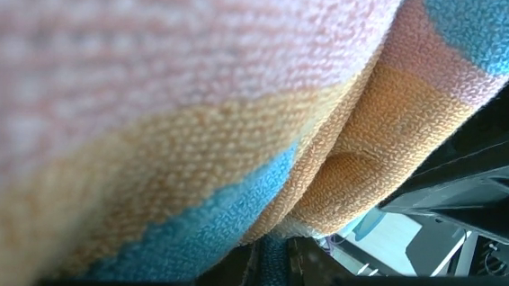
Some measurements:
In camera coordinates, the cloth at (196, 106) has a depth of 5 cm.
The lateral shift required before the jaws line up with the cloth is 1 cm to the left.
